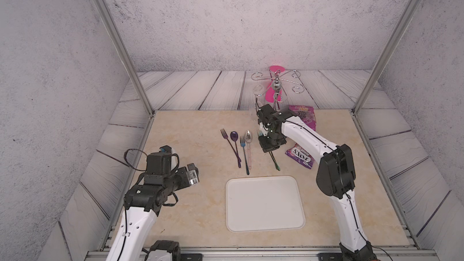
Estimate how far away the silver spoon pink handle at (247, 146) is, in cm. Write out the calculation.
Edge pixels: (247, 130), (247, 163)
True size ≈ 17.0 cm
Apparent size = 163 − 130 = 33 px
Focal length ≈ 220 px
Depth = focal length × true size ÷ apparent size = 220 × 17.0 ÷ 33 = 113.3 cm
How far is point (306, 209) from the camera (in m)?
0.880
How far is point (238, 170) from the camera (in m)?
0.996
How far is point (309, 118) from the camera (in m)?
1.114
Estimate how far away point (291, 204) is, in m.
0.876
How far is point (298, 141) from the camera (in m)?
0.662
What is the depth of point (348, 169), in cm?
59.2
